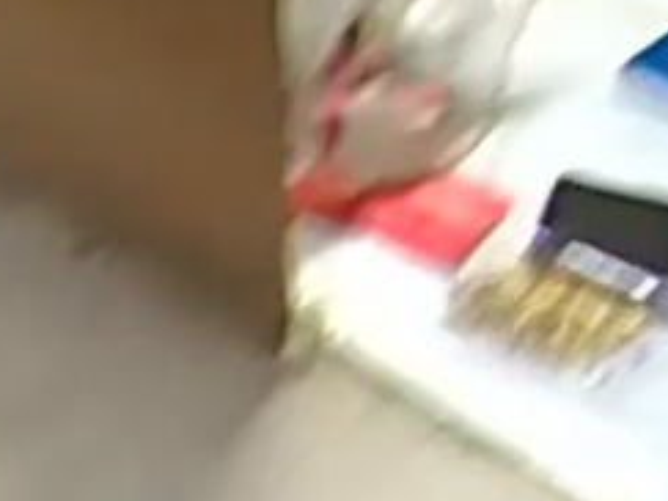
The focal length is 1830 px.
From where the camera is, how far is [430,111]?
853 millimetres

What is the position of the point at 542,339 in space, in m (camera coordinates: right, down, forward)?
(0.084, 0.036, 0.753)

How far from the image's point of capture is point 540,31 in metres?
1.00

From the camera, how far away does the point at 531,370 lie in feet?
2.45

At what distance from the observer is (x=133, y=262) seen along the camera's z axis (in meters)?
0.77

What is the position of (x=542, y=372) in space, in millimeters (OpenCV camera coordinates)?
(83, 49, 745)

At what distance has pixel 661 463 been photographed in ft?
2.32

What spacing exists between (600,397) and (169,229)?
0.606 ft

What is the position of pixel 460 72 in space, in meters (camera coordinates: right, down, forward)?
(0.063, -0.089, 0.922)

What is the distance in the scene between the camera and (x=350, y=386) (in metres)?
0.72

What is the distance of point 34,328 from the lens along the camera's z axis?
2.370 ft

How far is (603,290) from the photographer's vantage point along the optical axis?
75.1cm

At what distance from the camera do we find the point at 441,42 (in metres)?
0.88

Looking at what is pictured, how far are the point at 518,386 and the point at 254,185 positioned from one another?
137 millimetres
